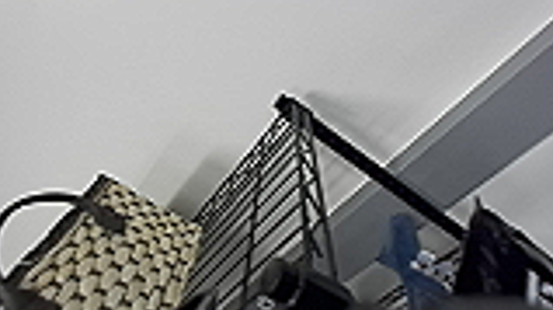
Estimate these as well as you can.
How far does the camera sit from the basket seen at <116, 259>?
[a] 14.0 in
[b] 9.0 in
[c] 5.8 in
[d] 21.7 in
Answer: [a] 14.0 in
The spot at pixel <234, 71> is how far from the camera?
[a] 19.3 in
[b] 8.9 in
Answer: [a] 19.3 in
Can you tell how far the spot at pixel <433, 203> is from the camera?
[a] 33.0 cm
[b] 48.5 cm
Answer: [b] 48.5 cm
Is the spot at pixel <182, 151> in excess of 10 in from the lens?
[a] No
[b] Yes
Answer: [b] Yes
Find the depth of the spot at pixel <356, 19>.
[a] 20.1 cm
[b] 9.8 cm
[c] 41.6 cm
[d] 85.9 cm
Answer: [c] 41.6 cm
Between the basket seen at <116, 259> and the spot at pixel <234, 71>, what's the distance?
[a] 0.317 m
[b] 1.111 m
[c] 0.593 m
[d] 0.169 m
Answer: [a] 0.317 m
